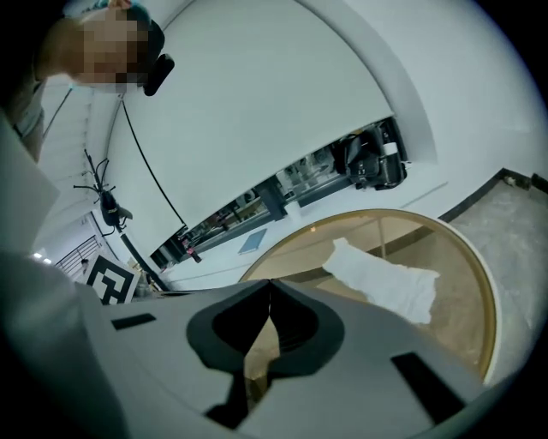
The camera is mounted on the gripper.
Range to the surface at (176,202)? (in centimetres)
~99.6 centimetres
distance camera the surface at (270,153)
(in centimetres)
~67.0 centimetres
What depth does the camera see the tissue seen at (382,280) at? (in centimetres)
~16.4 centimetres
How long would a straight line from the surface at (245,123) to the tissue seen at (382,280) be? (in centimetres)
~84.5 centimetres
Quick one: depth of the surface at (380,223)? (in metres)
~0.317 metres
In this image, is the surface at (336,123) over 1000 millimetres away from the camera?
no
